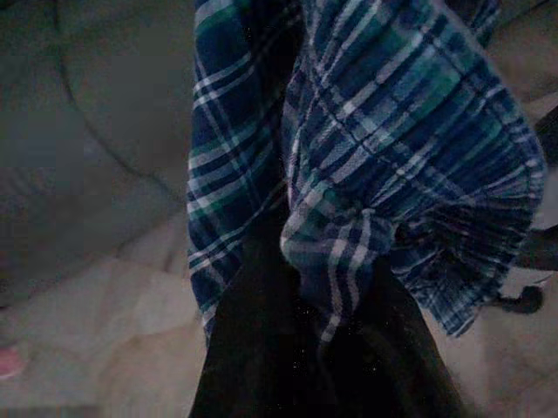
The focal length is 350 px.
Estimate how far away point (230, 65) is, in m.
0.082
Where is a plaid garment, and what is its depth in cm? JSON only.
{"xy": [369, 109], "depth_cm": 6.0}
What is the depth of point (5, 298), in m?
0.788
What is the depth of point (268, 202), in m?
0.100
